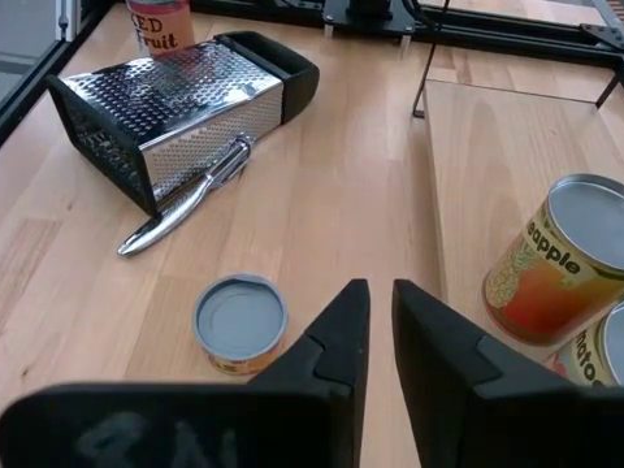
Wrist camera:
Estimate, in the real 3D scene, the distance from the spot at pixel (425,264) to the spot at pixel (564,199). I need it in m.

Just about 0.15 meters.

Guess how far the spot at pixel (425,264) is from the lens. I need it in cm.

The camera is 37 centimeters from the spot at pixel (425,264).

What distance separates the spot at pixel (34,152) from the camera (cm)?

That's 42 centimeters.

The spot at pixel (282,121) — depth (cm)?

46 centimeters.

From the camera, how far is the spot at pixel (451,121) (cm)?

The camera is 42 centimeters from the spot at pixel (451,121).

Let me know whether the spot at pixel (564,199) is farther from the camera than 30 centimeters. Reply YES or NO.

NO

